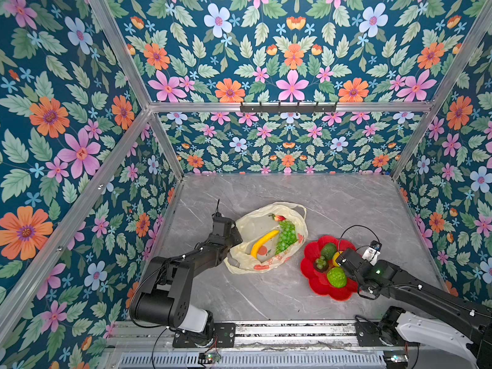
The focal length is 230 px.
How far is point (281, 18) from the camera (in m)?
0.725
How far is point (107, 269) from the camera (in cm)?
75.9
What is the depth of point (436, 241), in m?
0.961
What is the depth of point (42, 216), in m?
0.549
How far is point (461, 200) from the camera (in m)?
0.836
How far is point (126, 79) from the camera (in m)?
0.842
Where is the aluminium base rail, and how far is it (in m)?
(330, 334), 0.767 m
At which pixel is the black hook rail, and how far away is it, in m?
(317, 109), 0.930 m
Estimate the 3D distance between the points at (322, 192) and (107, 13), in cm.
104.5
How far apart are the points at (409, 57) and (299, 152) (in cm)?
57.6
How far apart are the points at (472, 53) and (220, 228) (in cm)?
105.3
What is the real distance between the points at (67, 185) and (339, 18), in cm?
94.9
